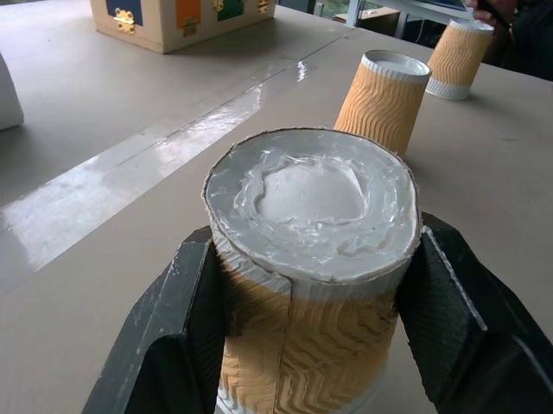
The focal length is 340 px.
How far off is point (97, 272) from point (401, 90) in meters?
0.24

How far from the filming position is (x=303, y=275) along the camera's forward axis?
6.6 cm

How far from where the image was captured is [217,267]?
3.22 inches

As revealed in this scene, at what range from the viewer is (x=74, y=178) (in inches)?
9.22

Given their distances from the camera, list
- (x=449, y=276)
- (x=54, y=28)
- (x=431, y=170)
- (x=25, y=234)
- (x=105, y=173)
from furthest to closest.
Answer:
(x=54, y=28) → (x=431, y=170) → (x=105, y=173) → (x=25, y=234) → (x=449, y=276)

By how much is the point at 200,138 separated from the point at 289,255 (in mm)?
247

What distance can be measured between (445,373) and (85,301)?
6.39 inches

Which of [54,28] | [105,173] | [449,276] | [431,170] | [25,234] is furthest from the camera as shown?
[54,28]

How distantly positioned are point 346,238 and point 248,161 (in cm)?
3.5

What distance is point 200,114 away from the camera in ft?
1.07

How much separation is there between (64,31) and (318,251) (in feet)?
1.78

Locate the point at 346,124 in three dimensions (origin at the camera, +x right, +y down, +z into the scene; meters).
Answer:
(0.056, -0.069, 0.277)

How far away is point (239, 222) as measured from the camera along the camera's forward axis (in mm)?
75

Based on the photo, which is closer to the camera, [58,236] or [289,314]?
[289,314]

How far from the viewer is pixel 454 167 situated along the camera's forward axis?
315mm

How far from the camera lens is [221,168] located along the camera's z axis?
0.09 meters

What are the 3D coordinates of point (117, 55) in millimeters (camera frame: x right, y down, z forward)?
(-195, -187, 408)

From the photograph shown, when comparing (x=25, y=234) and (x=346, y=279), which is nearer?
(x=346, y=279)

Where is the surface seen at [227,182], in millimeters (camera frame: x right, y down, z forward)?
(-13, -7, 86)

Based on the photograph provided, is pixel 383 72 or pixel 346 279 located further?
pixel 383 72

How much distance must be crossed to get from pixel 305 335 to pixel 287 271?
0.057 ft

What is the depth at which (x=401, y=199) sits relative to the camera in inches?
3.24

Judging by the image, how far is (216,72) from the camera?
40.7cm
